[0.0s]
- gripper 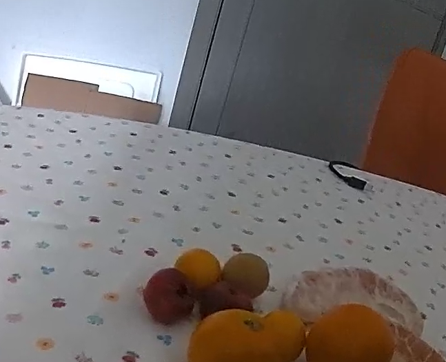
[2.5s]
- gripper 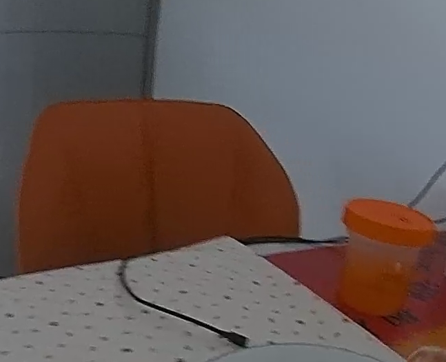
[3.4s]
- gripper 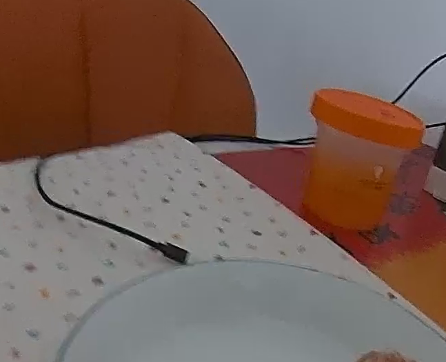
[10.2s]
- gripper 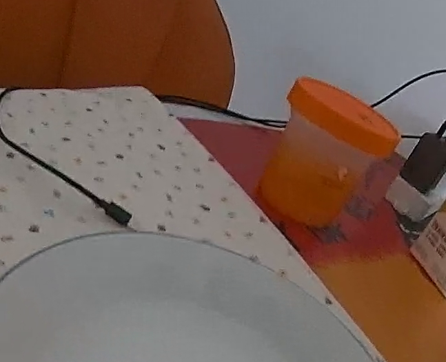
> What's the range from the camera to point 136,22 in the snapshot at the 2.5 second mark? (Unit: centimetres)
Point 136,22 in the snapshot at the 2.5 second mark sits about 176.5 cm away.
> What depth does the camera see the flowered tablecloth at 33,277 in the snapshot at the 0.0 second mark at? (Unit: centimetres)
The depth is 23.8 cm.
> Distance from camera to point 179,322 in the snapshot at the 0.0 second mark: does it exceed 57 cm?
No.
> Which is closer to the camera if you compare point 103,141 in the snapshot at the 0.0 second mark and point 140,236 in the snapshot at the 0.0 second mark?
Point 140,236 in the snapshot at the 0.0 second mark is the nearer one.
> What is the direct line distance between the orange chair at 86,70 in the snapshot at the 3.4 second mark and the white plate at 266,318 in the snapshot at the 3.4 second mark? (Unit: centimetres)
53.3 cm
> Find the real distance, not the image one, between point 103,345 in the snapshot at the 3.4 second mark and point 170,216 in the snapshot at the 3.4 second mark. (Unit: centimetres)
~19.3 cm
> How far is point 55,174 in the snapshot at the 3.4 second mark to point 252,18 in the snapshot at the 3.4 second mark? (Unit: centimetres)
Around 82.7 cm.
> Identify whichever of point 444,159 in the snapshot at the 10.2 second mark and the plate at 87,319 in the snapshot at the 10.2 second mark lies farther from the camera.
That's point 444,159 in the snapshot at the 10.2 second mark.
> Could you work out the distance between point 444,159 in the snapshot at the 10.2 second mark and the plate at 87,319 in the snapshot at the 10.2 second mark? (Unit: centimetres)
Around 47.9 cm.
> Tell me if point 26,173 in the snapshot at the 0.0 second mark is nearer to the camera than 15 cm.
No.
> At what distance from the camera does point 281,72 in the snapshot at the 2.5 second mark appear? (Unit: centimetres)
About 130.1 cm.
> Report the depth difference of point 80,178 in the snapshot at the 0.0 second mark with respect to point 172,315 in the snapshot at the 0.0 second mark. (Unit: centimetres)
by 12.6 cm
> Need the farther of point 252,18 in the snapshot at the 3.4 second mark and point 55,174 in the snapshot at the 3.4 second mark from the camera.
The more distant is point 252,18 in the snapshot at the 3.4 second mark.
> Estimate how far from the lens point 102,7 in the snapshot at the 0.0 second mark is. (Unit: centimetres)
Approximately 157.5 cm.
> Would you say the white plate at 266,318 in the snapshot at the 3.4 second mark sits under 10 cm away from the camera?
No.
